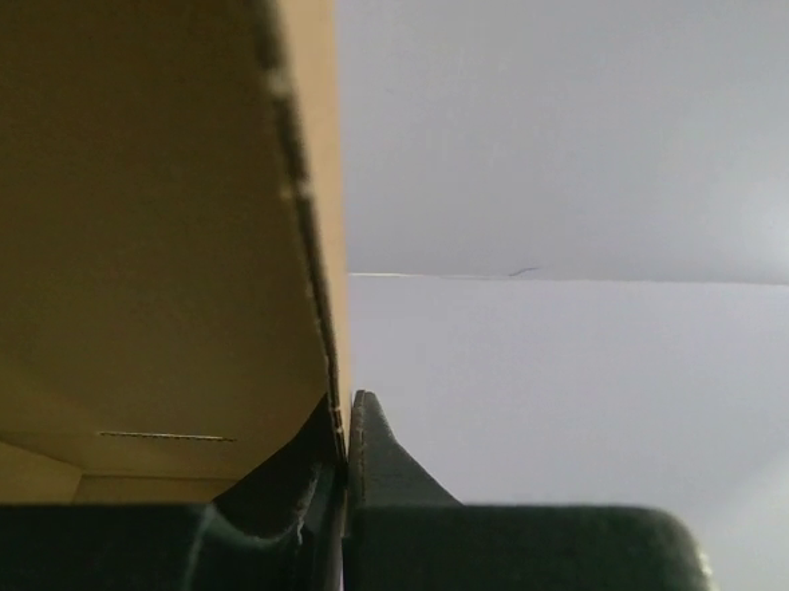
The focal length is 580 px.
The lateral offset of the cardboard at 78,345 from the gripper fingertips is 2.7 inches left.
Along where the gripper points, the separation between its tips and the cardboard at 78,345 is 0.5 inches.
